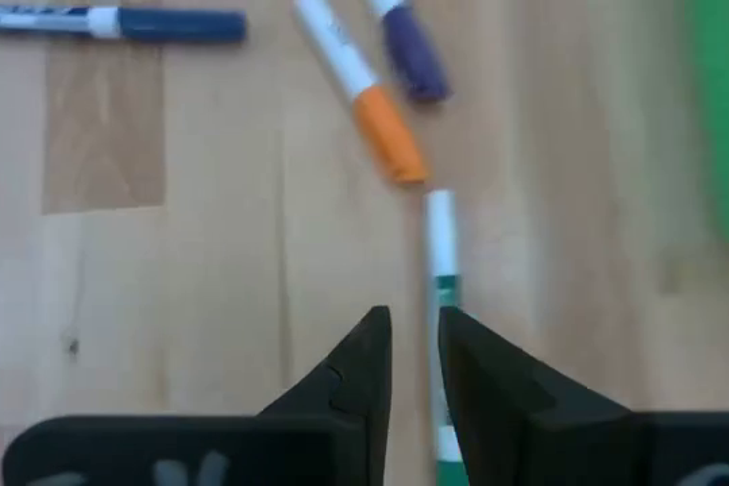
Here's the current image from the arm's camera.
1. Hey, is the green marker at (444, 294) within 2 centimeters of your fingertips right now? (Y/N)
N
